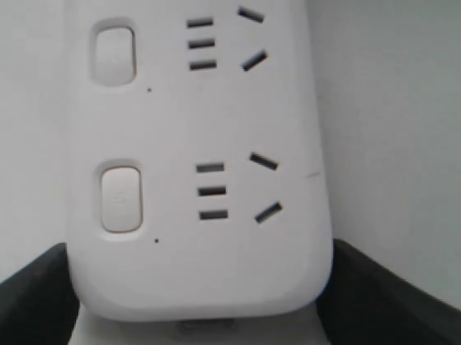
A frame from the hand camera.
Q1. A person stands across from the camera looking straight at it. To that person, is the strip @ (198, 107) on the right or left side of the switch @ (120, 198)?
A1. Left

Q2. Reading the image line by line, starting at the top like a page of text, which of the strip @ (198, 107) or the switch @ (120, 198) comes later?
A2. The switch

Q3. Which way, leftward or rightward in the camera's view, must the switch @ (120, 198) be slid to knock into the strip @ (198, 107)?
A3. Rightward

